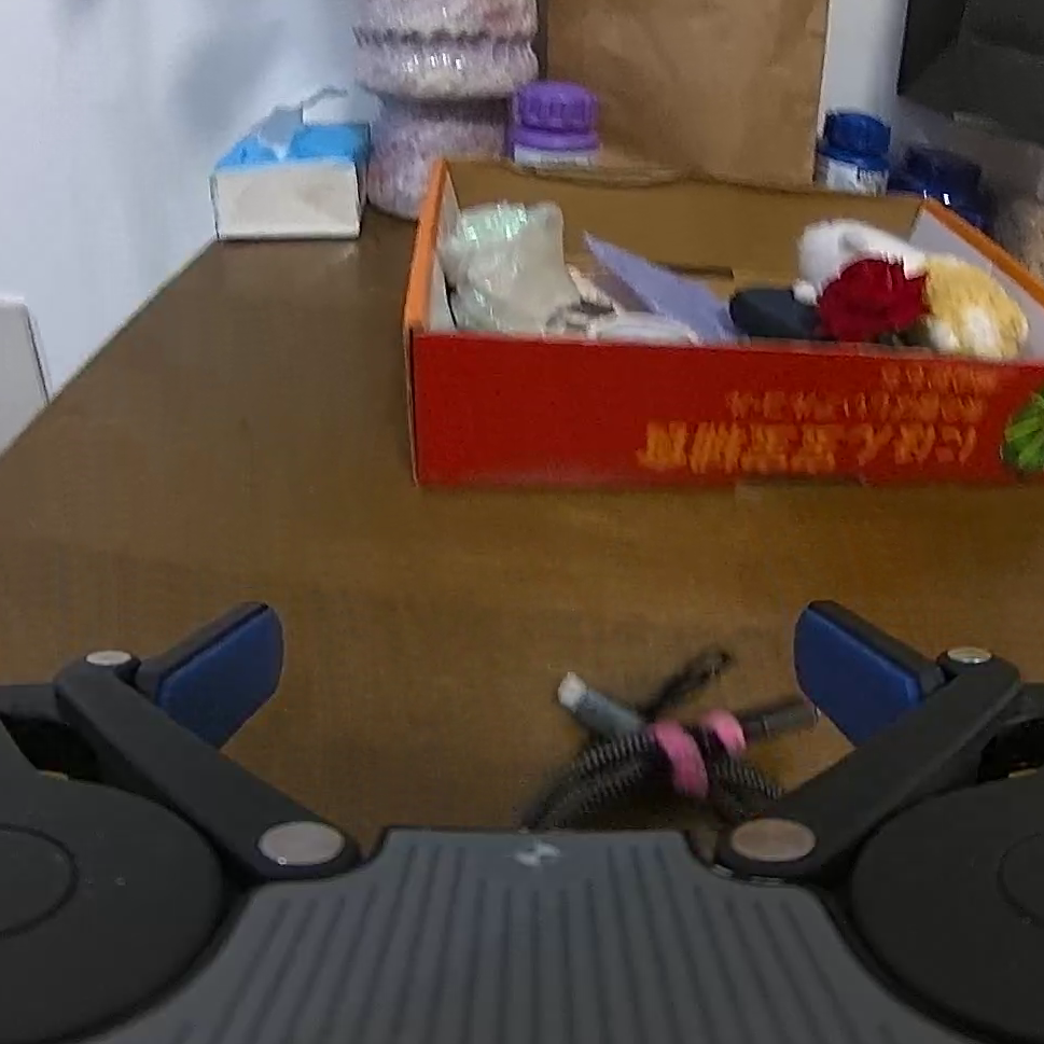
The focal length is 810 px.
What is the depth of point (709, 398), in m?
0.29
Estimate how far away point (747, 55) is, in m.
0.51
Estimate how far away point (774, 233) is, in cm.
49.3
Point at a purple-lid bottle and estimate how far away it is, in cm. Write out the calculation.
Location: (554, 131)
Opposite edges: (512, 123), (596, 123)
Apparent size = 596 - 512 = 84 px
True size: about 5.6 cm
Distance = focal length * true size / apparent size = 810 * 5.6 / 84 = 54.0 cm
